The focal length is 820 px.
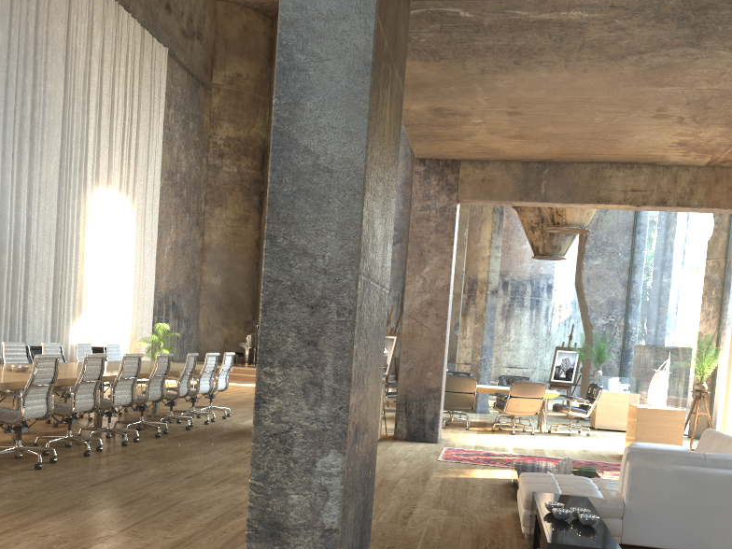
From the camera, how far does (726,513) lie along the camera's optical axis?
218 inches

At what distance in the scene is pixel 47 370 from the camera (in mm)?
7239

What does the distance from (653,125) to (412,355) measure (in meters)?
4.13

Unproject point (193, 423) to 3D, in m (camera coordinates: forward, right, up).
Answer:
(11.42, -2.45, -2.10)

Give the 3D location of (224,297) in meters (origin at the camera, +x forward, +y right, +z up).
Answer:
(26.44, -4.56, -0.73)

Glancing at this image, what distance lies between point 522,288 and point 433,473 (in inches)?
651

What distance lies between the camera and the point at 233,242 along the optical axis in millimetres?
26705

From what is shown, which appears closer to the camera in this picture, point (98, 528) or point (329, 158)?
point (329, 158)

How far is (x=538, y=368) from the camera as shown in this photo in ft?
79.8

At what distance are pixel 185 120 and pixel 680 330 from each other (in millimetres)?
18102

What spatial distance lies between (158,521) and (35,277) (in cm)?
1218

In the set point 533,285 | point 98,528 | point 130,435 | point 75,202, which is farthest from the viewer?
point 533,285

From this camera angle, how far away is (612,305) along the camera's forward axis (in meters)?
17.2

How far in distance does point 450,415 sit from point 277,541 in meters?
11.3

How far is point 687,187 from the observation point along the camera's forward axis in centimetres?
1098

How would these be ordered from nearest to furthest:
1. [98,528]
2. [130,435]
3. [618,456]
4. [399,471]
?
[98,528], [399,471], [130,435], [618,456]

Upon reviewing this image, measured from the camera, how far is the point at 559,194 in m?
11.2

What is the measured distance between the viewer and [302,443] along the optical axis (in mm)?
3668

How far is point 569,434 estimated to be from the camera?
13615 millimetres

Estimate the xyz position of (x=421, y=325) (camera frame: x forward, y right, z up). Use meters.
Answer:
(11.33, 0.76, -0.70)

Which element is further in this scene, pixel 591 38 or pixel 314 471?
pixel 591 38

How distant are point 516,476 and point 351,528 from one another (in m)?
4.03
